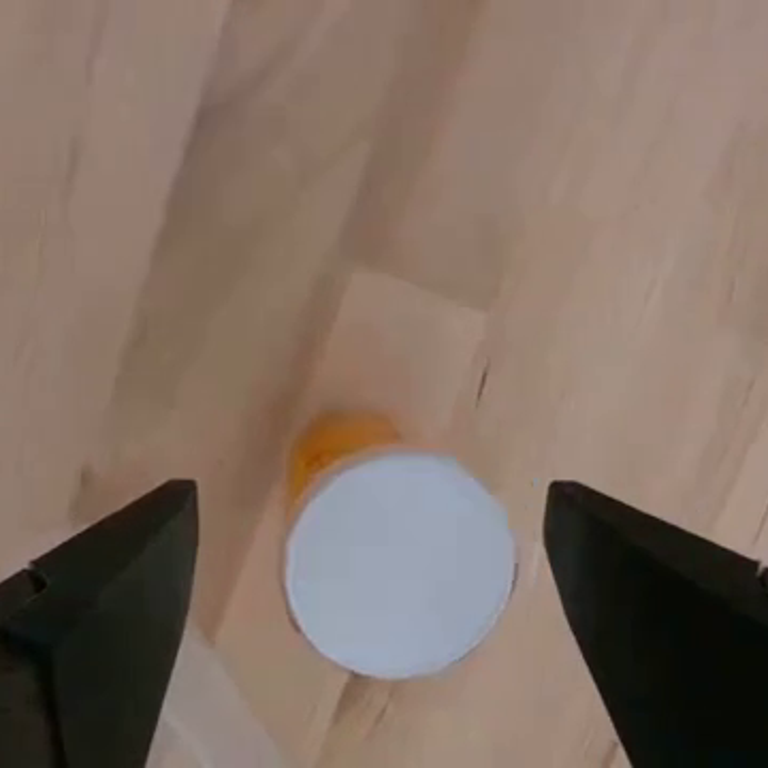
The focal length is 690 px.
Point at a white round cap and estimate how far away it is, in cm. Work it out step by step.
Position in the image: (402, 542)
Endpoints: (286, 565), (513, 565)
Size in pixels = 513 - 286 = 227 px
True size ≈ 4.3 cm
Depth = focal length * true size / size in pixels = 690 * 4.3 / 227 = 13.1 cm
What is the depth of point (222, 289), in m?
0.185
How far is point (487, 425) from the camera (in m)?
0.198
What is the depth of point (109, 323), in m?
0.184
